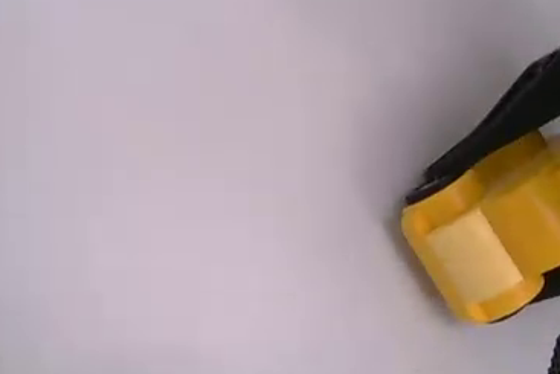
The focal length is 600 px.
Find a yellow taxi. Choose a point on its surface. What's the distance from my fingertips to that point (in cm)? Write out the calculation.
Where the fingertips would meet: at (264, 367), depth: about 9.5 cm
Yellow taxi: at (516, 219), depth: about 22.1 cm
Forward = object depth - fingertip depth = 22.1 - 9.5 = 12.6 cm
Right of the fingertips: about 9.4 cm
Down from the fingertips: about -0.9 cm
Straight-line distance = sqrt(forward^2 + right^2 + down^2) = sqrt(12.6^2 + 9.4^2 + (-0.9)^2) = 15.7 cm
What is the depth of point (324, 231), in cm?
24.5
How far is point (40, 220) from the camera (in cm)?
20.4
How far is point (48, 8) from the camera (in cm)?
22.8
